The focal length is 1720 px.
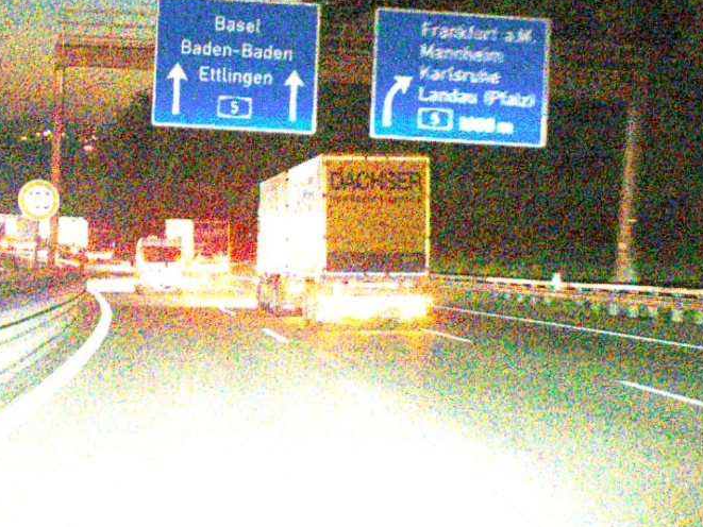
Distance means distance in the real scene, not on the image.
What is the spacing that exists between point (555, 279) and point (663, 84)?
14.6 meters

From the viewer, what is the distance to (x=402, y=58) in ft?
183

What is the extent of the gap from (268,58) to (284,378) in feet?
107

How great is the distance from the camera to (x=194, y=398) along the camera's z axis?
64.9 ft

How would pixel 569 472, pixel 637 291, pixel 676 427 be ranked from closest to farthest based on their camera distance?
pixel 569 472 < pixel 676 427 < pixel 637 291

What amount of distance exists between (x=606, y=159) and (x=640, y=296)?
74.3 ft

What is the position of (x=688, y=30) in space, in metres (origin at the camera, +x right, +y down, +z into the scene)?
(13.05, -8.61, 67.15)

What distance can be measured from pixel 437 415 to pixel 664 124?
53514mm

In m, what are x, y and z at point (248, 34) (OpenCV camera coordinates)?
(-3.32, -7.00, 54.96)

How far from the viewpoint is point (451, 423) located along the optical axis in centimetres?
1688

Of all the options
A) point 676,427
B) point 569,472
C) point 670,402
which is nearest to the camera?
point 569,472

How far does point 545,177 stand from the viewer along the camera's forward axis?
75.2 m

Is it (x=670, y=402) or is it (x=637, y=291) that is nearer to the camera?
(x=670, y=402)

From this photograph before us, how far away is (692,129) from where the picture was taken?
6700 centimetres

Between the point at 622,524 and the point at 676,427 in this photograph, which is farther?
the point at 676,427

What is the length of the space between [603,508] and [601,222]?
56.8 m

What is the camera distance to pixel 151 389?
70.3 ft

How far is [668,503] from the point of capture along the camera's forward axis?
37.0 feet

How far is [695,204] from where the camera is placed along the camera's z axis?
57.9 meters

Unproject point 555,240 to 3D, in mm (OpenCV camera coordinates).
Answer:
(8242, -897, 70016)

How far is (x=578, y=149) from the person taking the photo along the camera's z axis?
7496 cm

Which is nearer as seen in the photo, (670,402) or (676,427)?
(676,427)

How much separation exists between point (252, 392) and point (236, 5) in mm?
35583
